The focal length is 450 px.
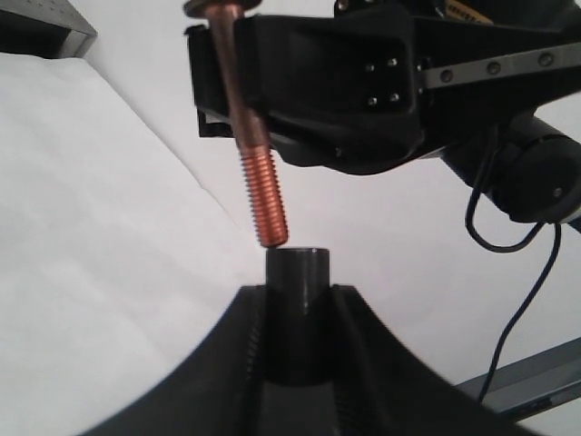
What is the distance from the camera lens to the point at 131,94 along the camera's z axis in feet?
2.77

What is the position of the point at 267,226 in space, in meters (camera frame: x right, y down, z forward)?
(-0.006, 0.008, 0.121)

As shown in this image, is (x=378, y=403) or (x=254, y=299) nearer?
(x=378, y=403)

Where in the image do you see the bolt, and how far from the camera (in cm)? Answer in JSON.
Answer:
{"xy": [252, 136], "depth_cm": 12.0}

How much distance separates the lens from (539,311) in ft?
2.36

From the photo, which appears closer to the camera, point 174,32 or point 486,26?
point 486,26

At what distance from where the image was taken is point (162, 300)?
0.54 metres

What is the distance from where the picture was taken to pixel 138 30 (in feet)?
2.68

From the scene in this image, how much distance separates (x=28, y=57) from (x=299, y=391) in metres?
0.78

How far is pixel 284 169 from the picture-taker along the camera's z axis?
2.600 ft

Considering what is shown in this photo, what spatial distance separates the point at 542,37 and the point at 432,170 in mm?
601

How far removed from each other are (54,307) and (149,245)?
0.579 feet

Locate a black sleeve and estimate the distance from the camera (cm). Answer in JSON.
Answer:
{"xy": [297, 304], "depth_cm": 10.7}

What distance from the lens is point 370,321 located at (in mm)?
94

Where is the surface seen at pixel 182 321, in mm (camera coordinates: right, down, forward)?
(-132, 148, 543)

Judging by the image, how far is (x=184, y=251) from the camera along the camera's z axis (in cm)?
64.9

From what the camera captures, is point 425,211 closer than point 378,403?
No

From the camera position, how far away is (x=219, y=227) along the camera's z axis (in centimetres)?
77.0

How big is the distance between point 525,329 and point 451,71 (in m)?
0.71
